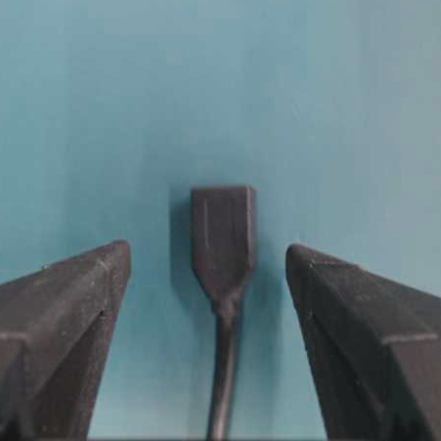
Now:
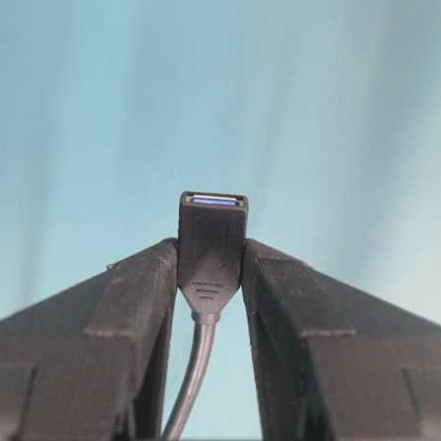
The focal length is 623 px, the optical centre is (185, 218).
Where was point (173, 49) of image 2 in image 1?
[242, 34]
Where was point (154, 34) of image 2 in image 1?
[211, 22]
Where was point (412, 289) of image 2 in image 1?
out of view
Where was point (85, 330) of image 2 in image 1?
on the gripper
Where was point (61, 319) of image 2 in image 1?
on the gripper
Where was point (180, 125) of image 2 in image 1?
[275, 134]
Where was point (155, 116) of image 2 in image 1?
[238, 130]
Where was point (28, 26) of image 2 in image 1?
[49, 55]
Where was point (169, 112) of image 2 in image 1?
[256, 120]
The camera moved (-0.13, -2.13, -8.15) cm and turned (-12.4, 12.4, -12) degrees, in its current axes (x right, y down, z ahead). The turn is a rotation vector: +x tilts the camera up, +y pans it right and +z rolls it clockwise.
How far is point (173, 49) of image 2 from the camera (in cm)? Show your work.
Match in image 1: (242, 34)
Lens distortion: small
With the camera's turn undone = (242, 34) rotated by (12.4, -12.4, 12) degrees = (162, -120)
Disparity in y = -120 − 49 = -169 px
Pixels from centre = -120 − 218 = -338 px
Depth = (focal length × move down − pixels from centre × move ahead) ÷ disparity = (623 × (-2.13) − (-338) × (-8.15)) ÷ (-169) = (-1326.99 − 2754.7) ÷ (-169) = -4081.69 ÷ (-169) = 24.2 cm
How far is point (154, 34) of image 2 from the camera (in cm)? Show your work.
Match in image 1: (211, 22)
Lens distortion: small
With the camera's turn undone = (211, 22) rotated by (12.4, -12.4, 12) degrees = (132, -145)
Disparity in y = -145 − 34 = -179 px
Pixels from centre = -145 − 218 = -363 px
Depth = (focal length × move down − pixels from centre × move ahead) ÷ disparity = (623 × (-2.13) − (-363) × (-8.15)) ÷ (-179) = (-1326.99 − 2958.45) ÷ (-179) = -4285.44 ÷ (-179) = 23.9 cm
